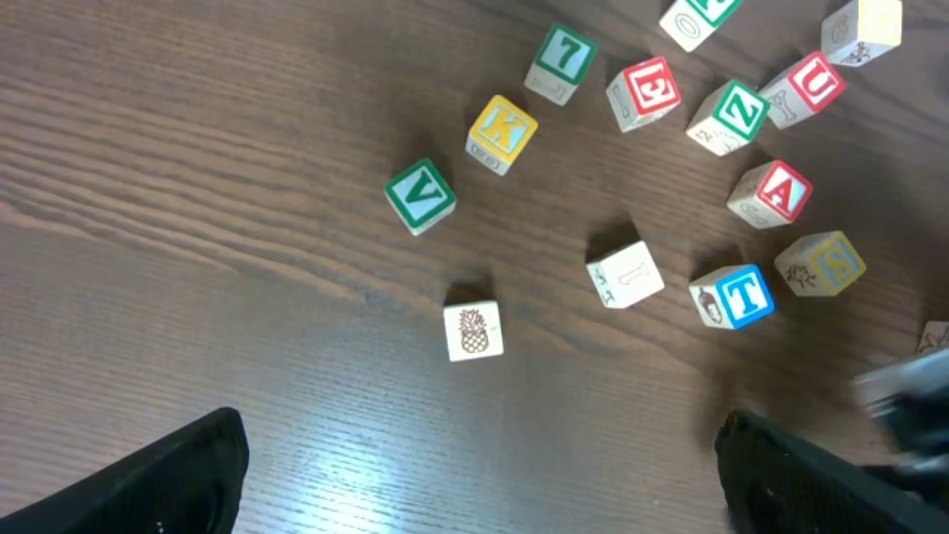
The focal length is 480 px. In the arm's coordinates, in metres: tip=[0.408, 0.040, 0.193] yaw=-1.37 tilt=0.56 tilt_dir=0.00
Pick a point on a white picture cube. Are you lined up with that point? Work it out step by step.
White picture cube: at (625, 273)
Spot straight below the gripper: (435, 351)
Gap right in the picture: about 0.106 m
Gap up in the picture: about 0.047 m
Picture right, in the arm's axes = (cos(yaw), sin(yaw)) = (cos(-1.37), sin(-1.37)) = (0.199, -0.980)
Picture up, in the arm's axes = (-sin(yaw), cos(yaw)) = (0.980, 0.199)
Move = gap right * picture right + gap up * picture up = 0.106 * (0.199, -0.980) + 0.047 * (0.980, 0.199) = (0.067, -0.095) m
Goal = tip + move = (0.408, 0.040) + (0.067, -0.095) = (0.475, -0.055) m
Distance to move = sqrt(0.067^2 + (-0.095)^2) = 0.116 m
Lined up (within 0.02 m)? 0.116 >= 0.02, so no
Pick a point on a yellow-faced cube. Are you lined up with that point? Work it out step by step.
Yellow-faced cube: at (501, 131)
Spot straight below the gripper: (435, 351)
Gap right in the picture: about 0.035 m
Gap up in the picture: about 0.127 m
Picture right, in the arm's axes = (cos(yaw), sin(yaw)) = (cos(-1.37), sin(-1.37)) = (0.199, -0.980)
Picture up, in the arm's axes = (-sin(yaw), cos(yaw)) = (0.980, 0.199)
Move = gap right * picture right + gap up * picture up = 0.035 * (0.199, -0.980) + 0.127 * (0.980, 0.199) = (0.131, -0.009) m
Goal = tip + move = (0.408, 0.040) + (0.131, -0.009) = (0.539, 0.031) m
Distance to move = sqrt(0.131^2 + (-0.009)^2) = 0.131 m
Lined up (within 0.02 m)? 0.131 >= 0.02, so no
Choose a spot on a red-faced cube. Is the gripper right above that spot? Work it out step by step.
Red-faced cube: at (644, 95)
Spot straight below the gripper: (435, 351)
Gap right in the picture: about 0.120 m
Gap up in the picture: about 0.153 m
Picture right, in the arm's axes = (cos(yaw), sin(yaw)) = (cos(-1.37), sin(-1.37)) = (0.199, -0.980)
Picture up, in the arm's axes = (-sin(yaw), cos(yaw)) = (0.980, 0.199)
Move = gap right * picture right + gap up * picture up = 0.120 * (0.199, -0.980) + 0.153 * (0.980, 0.199) = (0.174, -0.087) m
Goal = tip + move = (0.408, 0.040) + (0.174, -0.087) = (0.582, -0.047) m
Distance to move = sqrt(0.174^2 + (-0.087)^2) = 0.195 m
Lined up (within 0.02 m)? 0.195 >= 0.02, so no
